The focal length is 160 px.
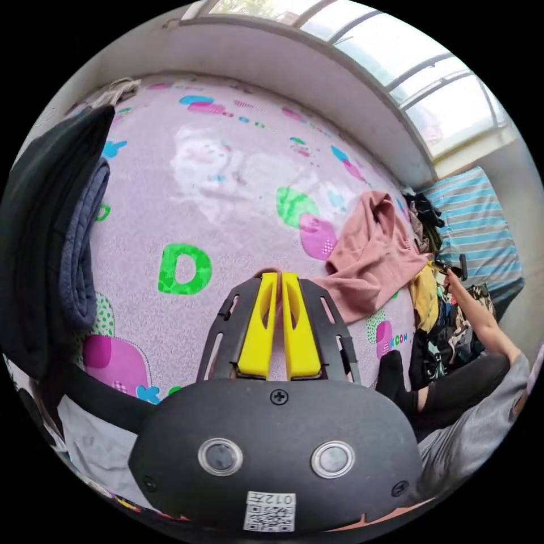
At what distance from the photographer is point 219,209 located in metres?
0.303

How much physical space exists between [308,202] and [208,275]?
13.47 inches

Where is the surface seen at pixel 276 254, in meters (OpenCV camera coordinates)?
(0.007, -0.046, 0.339)

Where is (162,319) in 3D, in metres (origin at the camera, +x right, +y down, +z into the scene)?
(-0.183, 0.071, 0.219)

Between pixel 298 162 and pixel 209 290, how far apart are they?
1.648ft

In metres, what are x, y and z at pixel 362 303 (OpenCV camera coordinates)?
(0.243, 0.074, 0.389)

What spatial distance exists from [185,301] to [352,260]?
1.403ft

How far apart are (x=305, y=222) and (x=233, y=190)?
0.199 metres

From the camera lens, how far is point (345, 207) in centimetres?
51.8

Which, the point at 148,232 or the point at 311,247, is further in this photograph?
the point at 311,247

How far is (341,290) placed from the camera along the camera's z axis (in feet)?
1.224

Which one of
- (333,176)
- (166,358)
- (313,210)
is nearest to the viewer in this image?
(166,358)

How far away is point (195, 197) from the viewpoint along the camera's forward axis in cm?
28.5

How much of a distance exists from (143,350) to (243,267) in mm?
236

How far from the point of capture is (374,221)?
0.577 meters

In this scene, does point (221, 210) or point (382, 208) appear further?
point (382, 208)

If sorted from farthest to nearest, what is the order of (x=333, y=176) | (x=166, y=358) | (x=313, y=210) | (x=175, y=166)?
1. (x=333, y=176)
2. (x=313, y=210)
3. (x=175, y=166)
4. (x=166, y=358)

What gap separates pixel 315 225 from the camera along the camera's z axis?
41.5cm

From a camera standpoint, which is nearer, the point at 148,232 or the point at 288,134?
the point at 148,232

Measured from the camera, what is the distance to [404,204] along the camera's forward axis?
109.0cm

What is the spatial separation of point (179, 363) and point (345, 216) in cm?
61.3

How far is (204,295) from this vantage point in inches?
10.17

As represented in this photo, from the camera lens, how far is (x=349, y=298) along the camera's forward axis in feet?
1.251
